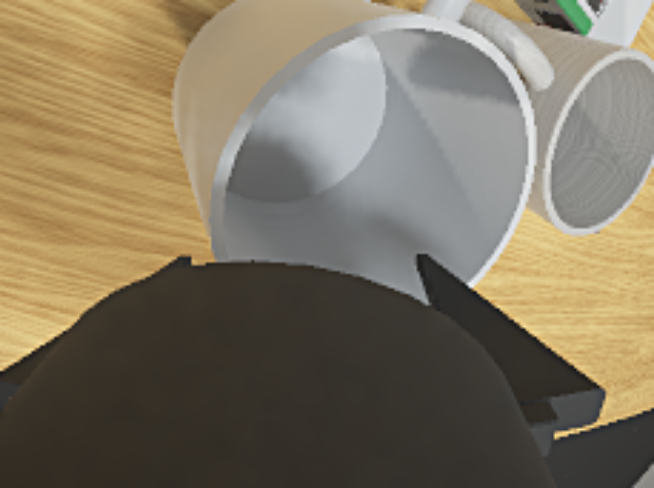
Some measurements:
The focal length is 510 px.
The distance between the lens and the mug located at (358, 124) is 20.7 cm.
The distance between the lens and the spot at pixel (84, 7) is 14.9 cm.
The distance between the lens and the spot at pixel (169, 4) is 16.0 cm.
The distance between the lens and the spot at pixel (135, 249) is 20.5 cm.
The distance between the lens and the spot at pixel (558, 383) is 8.5 cm.
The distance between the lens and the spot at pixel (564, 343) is 37.9 cm.
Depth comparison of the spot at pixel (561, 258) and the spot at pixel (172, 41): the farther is the spot at pixel (561, 258).
